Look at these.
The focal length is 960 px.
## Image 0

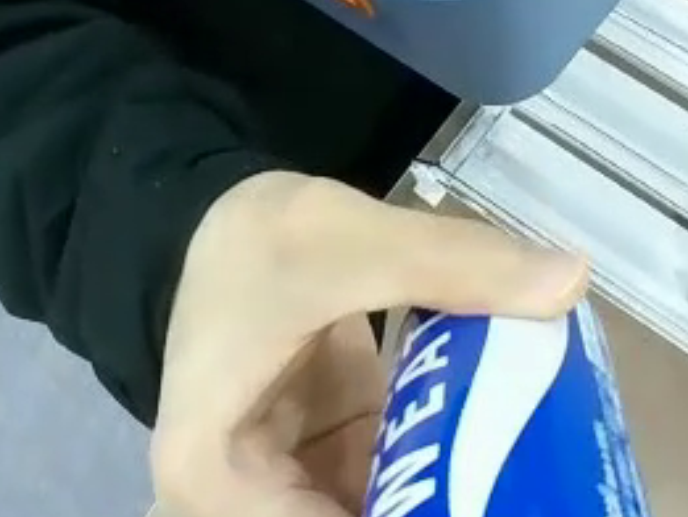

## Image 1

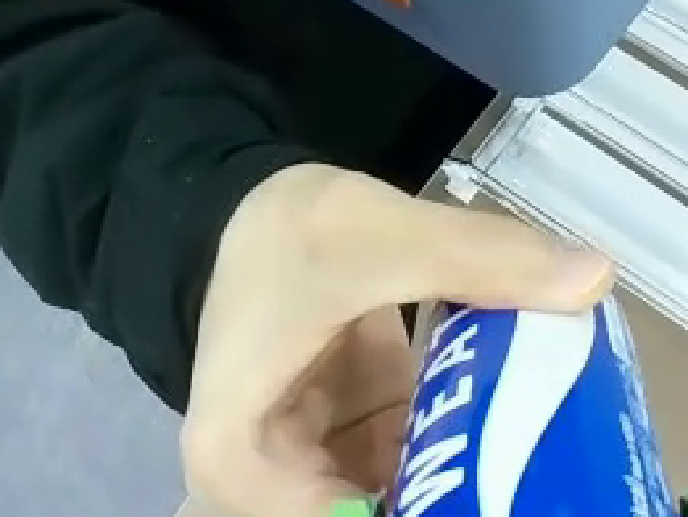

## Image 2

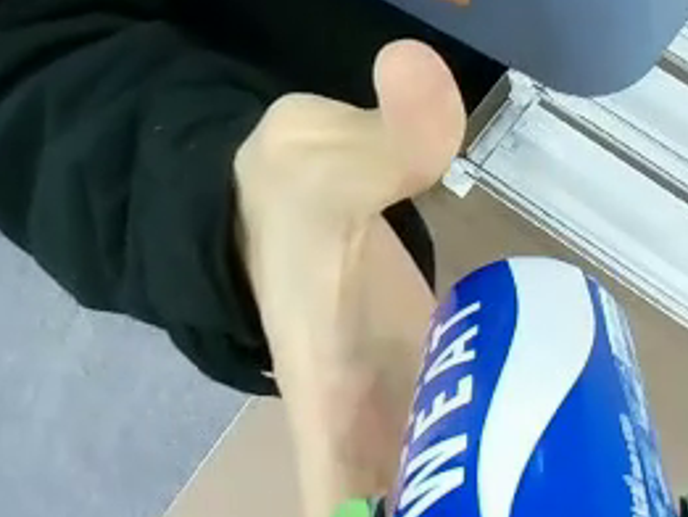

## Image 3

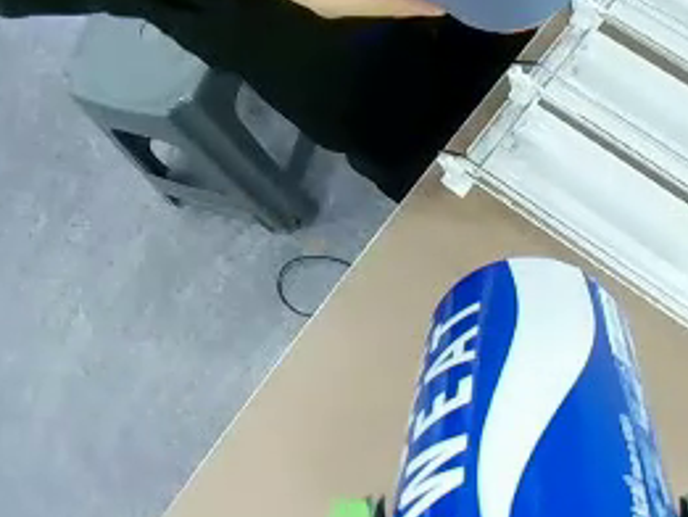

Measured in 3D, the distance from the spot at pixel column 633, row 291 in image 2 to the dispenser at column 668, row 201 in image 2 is 6.5 cm.
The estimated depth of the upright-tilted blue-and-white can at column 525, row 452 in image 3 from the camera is 13.2 cm.
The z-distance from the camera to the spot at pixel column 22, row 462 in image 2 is 175.0 cm.
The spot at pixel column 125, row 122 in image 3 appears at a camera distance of 141.7 cm.
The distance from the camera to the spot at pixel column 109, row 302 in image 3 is 177.4 cm.
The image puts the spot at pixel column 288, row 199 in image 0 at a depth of 23.3 cm.
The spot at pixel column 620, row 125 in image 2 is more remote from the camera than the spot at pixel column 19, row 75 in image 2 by 19.9 cm.
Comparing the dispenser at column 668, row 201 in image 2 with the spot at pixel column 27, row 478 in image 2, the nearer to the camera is the dispenser at column 668, row 201 in image 2.
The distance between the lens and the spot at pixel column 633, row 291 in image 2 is 59.8 cm.
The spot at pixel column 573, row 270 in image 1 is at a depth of 19.1 cm.
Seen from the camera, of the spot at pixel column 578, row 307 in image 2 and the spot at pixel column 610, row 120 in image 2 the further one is the spot at pixel column 610, row 120 in image 2.
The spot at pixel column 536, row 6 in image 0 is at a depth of 31.4 cm.
